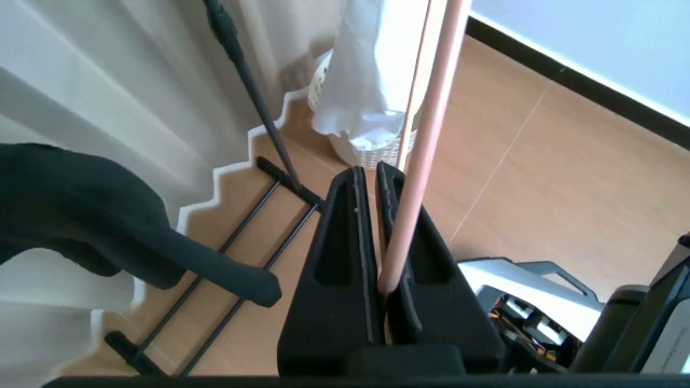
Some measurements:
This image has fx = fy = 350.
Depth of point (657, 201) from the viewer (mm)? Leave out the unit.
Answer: 1196
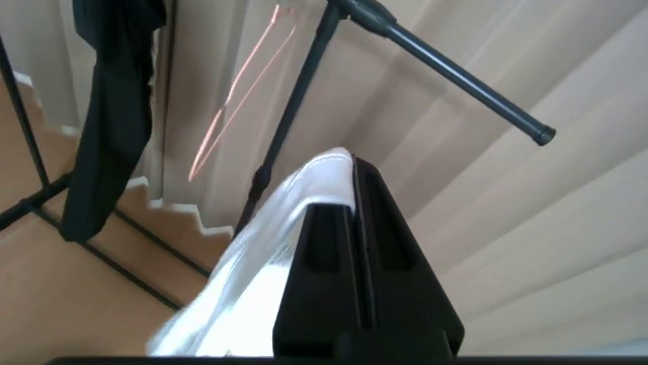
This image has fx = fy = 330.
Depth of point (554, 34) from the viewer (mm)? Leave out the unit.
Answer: 509
